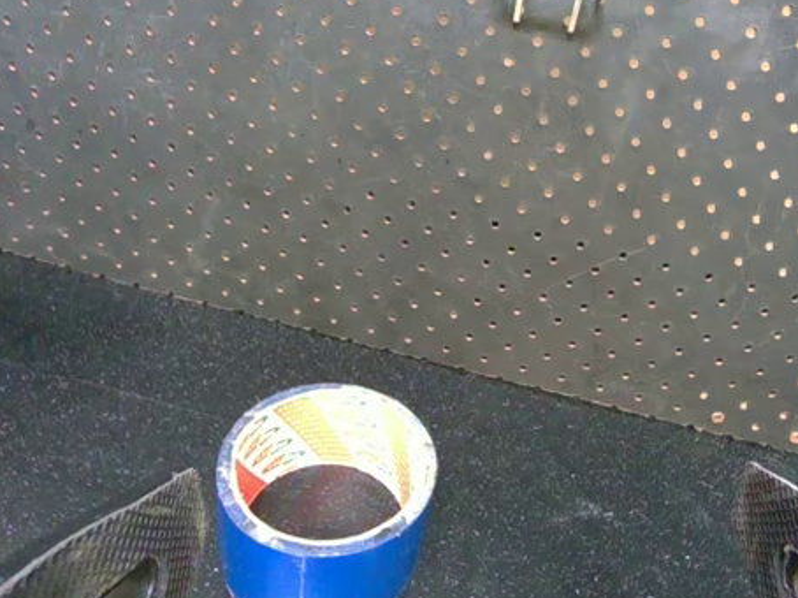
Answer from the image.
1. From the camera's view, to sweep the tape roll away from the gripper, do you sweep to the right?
no
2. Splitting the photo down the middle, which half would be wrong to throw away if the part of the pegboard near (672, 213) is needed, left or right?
right
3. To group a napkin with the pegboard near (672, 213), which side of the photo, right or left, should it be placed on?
right
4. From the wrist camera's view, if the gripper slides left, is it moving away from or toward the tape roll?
toward
